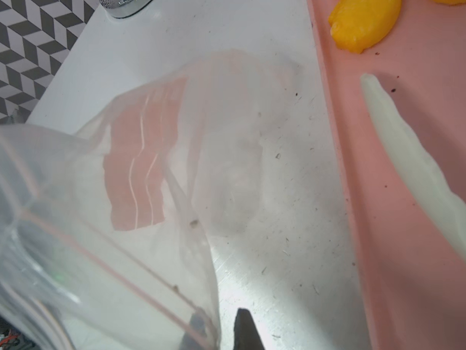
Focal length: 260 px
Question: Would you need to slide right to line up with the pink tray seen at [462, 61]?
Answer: Yep

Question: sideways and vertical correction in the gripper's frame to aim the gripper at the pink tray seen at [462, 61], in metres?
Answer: 0.121 m to the right / 0.081 m up

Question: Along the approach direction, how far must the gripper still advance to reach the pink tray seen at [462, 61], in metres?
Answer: About 0.070 m

